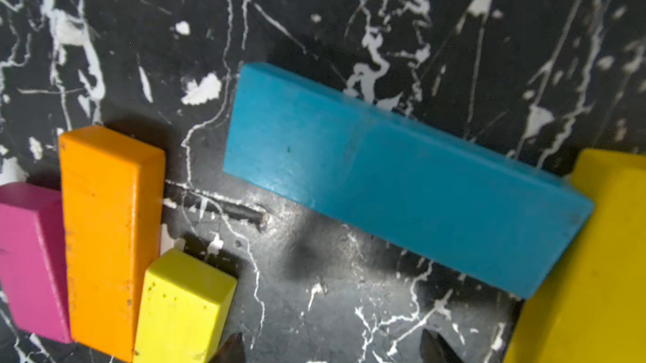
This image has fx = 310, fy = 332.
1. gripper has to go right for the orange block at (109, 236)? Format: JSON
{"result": false}
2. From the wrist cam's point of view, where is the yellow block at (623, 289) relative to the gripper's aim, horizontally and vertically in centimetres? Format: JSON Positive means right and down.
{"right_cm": 6.9, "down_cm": -3.1}
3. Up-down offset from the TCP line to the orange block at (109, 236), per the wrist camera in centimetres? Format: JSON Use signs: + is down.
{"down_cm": -2.2}
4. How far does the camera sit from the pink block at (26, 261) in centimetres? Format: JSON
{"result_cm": 11.8}
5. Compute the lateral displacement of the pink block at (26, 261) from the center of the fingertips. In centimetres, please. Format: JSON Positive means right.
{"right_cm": -12.0}
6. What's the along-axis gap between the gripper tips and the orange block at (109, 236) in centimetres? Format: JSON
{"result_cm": 2.2}
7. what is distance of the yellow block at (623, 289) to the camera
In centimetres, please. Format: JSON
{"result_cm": 7.4}
